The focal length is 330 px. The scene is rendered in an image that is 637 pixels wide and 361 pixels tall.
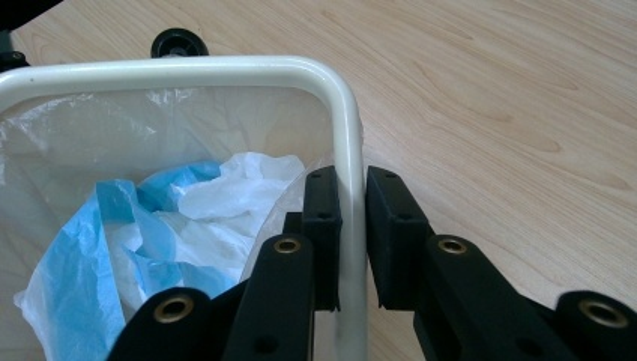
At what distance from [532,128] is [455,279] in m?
0.256

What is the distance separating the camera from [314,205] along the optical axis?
84mm

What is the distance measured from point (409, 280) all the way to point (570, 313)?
31 mm

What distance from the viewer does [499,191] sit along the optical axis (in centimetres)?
24.3

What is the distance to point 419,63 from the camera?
0.301 meters

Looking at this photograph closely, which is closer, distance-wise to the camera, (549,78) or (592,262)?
(592,262)

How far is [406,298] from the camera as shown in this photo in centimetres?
8.0

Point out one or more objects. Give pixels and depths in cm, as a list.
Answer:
- white bin [346, 122]: 10.9 cm

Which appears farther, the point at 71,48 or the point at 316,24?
the point at 71,48

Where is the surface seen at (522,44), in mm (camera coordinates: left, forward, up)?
(-189, 299, 126)

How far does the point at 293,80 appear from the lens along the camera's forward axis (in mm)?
122

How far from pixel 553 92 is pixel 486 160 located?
0.302 ft

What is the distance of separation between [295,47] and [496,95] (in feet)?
0.631

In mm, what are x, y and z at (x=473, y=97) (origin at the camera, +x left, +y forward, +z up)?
(-135, 280, 73)

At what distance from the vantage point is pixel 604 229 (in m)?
0.224

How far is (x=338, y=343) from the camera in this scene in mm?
90

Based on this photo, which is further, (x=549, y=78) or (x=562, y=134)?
(x=549, y=78)

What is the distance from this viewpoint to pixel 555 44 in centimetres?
29.5
